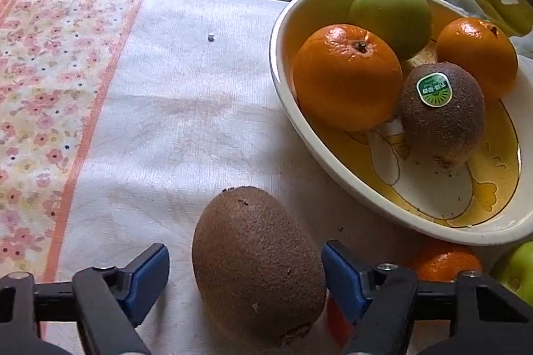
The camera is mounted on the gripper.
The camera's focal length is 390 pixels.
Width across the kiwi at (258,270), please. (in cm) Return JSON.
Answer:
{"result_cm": 4.6}
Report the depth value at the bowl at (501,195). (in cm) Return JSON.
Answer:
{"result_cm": 20.0}
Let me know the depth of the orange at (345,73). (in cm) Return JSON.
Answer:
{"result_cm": 18.0}
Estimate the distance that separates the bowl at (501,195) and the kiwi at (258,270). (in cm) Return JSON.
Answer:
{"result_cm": 17.1}
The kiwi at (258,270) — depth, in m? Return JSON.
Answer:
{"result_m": 0.124}
